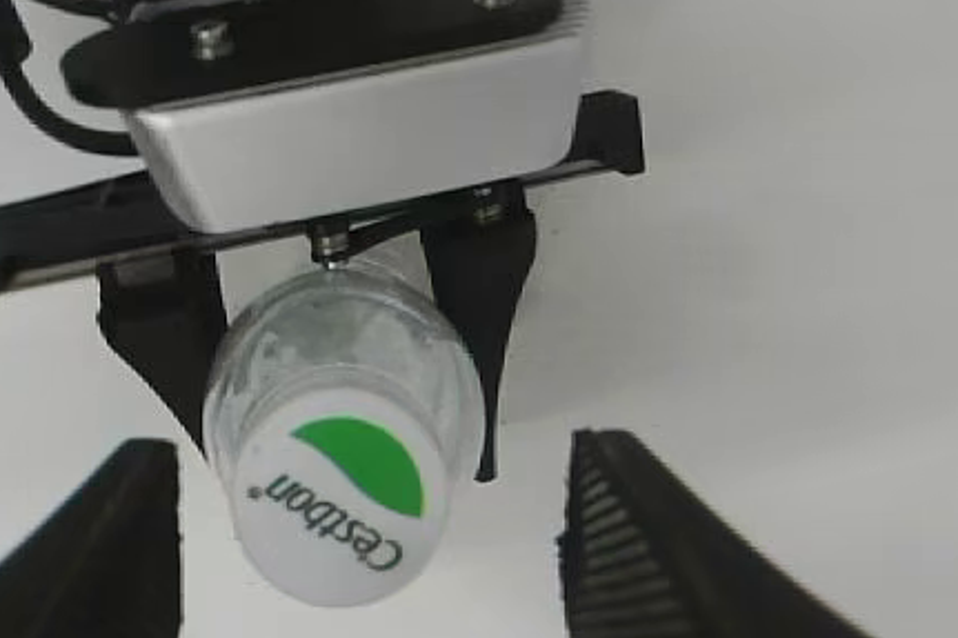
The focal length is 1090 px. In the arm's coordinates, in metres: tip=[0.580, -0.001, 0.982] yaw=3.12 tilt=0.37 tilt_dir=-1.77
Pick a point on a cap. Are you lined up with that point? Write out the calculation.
Cap: at (330, 496)
Going straight down, the gripper lands at: (356, 444)
Gap right in the image ≈ -0.004 m
Gap up in the image ≈ -0.007 m
Image right, in the arm's axes = (cos(yaw), sin(yaw)) = (cos(3.12), sin(3.12)) = (-1.000, 0.022)
Image up, in the arm's axes = (-sin(yaw), cos(yaw)) = (-0.022, -1.000)
Move = gap right × image right + gap up × image up = -0.004 × (-1.000, 0.022) + (-0.007) × (-0.022, -1.000) = (0.004, 0.007) m
Goal = tip + move = (0.580, -0.001) + (0.004, 0.007) = (0.584, 0.006) m
Distance to move = √(0.004² + 0.007²) = 0.008 m
Lined up (within 0.02 m)? 0.008 < 0.02, so yes
